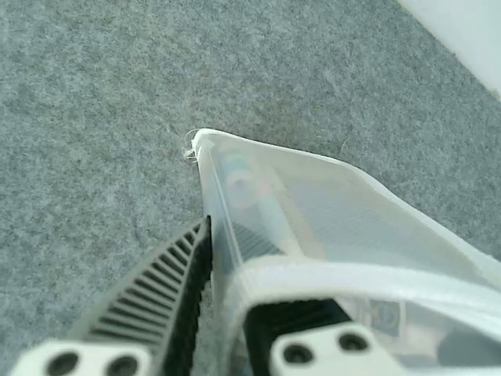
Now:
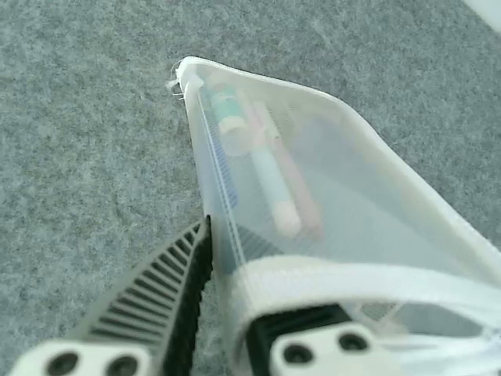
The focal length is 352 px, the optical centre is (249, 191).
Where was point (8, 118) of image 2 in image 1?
[43, 141]
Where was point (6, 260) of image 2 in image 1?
[27, 274]
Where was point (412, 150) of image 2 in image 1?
[410, 193]
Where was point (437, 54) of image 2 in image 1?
[435, 107]
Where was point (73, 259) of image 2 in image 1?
[90, 277]
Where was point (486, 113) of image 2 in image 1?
[478, 164]
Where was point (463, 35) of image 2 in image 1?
[458, 92]
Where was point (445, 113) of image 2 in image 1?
[441, 162]
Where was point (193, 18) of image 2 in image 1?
[218, 62]
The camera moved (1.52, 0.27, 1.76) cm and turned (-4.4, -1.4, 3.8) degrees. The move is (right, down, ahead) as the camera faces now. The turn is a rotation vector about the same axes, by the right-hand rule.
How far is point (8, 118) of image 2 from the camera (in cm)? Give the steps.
Same point in image 1: (43, 141)
Lens distortion: small
Without the rotation = (43, 141) rotated by (4.4, 1.4, -3.8) degrees = (48, 128)
Shift in x = 48 - 8 = 40 px
Pixels from centre = 48 - 249 = -201 px
Depth = (focal length * move right - pixels from centre * move ahead) / shift = (352 * 1.52 - (-201) * 1.76) / 40 = (535.04 - (-353.76)) / 40 = 888.8 / 40 = 22.2 cm
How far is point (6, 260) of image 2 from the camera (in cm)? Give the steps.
Same point in image 1: (27, 274)
Lens distortion: small
Without the rotation = (27, 274) rotated by (4.4, 1.4, -3.8) degrees = (47, 259)
Shift in x = 47 - 6 = 41 px
Pixels from centre = 47 - 249 = -202 px
Depth = (focal length * move right - pixels from centre * move ahead) / shift = (352 * 1.52 - (-202) * 1.76) / 41 = (535.04 - (-355.52)) / 41 = 890.56 / 41 = 21.7 cm
